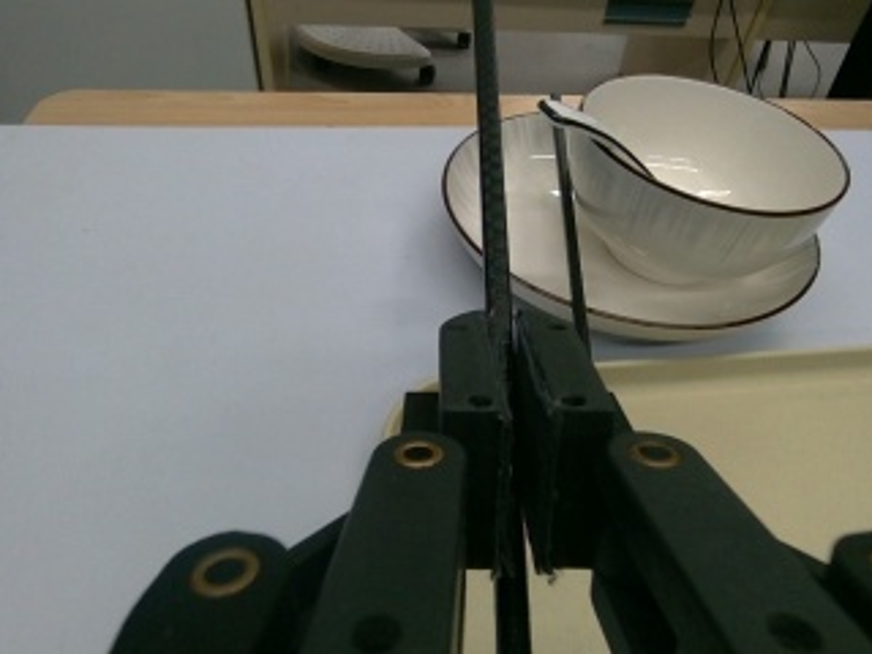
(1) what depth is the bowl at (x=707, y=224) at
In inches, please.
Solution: Around 9 in.
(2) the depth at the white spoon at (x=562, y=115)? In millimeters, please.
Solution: It's roughly 214 mm from the lens.
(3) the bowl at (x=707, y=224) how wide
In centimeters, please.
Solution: It's about 11 cm across.
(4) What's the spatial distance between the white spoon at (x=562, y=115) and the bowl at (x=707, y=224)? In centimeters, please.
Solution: 7 cm
